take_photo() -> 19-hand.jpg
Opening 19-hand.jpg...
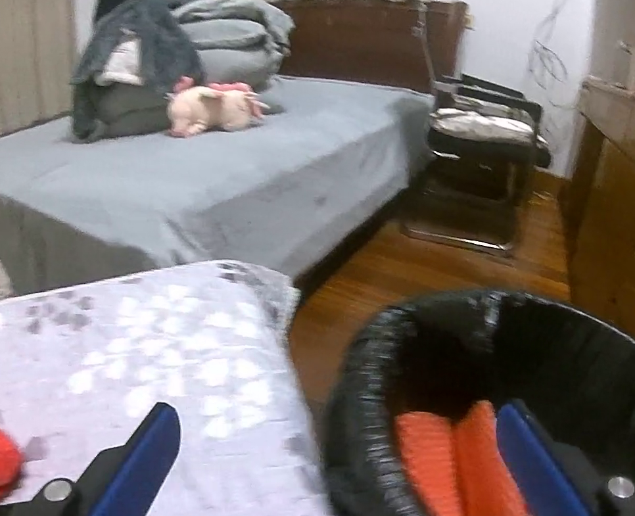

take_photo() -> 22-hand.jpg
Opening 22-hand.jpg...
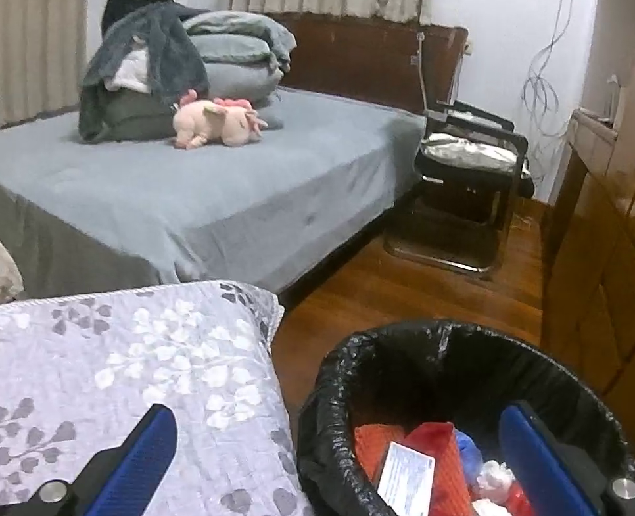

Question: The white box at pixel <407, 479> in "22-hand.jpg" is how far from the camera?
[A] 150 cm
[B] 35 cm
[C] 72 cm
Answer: [B] 35 cm

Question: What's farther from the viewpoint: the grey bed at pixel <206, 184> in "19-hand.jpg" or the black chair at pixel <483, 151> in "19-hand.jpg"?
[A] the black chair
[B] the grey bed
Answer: [A] the black chair

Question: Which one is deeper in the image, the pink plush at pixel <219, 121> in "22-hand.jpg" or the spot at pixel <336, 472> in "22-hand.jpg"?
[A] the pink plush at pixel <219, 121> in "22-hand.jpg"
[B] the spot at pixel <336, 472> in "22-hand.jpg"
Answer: [A] the pink plush at pixel <219, 121> in "22-hand.jpg"

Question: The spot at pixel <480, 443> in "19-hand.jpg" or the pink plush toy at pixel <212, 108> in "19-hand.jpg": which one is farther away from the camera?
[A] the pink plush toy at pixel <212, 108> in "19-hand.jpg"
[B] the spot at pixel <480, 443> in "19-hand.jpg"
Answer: [A] the pink plush toy at pixel <212, 108> in "19-hand.jpg"

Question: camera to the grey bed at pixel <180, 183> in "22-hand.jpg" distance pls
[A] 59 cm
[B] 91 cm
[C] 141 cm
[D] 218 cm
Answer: [B] 91 cm

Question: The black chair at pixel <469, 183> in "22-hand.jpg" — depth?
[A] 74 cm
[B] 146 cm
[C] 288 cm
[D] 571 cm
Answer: [B] 146 cm

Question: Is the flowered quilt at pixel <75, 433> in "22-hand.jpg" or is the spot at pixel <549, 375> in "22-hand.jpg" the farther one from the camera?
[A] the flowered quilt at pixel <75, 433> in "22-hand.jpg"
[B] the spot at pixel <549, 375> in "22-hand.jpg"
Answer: [B] the spot at pixel <549, 375> in "22-hand.jpg"

